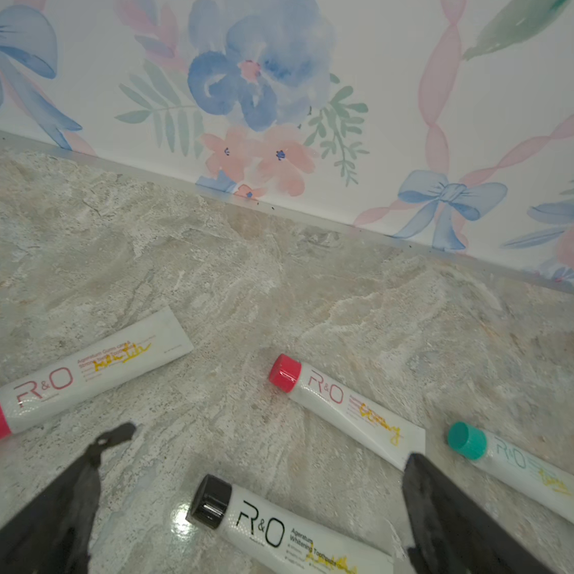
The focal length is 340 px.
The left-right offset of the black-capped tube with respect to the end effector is 1.6 centimeters right.
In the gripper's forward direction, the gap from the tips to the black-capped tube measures 7.0 centimeters.
